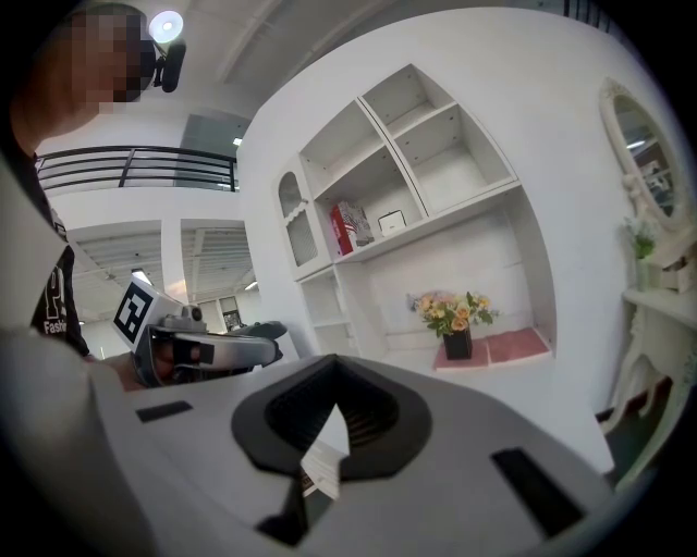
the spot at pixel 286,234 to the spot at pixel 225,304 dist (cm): 679.3
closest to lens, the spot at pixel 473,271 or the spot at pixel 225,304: spot at pixel 473,271
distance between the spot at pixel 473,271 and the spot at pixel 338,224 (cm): 62.9
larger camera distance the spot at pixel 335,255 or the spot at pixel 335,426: spot at pixel 335,255
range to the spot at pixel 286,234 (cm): 87.3
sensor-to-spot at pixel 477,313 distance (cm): 35.1
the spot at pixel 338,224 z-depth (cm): 75.2
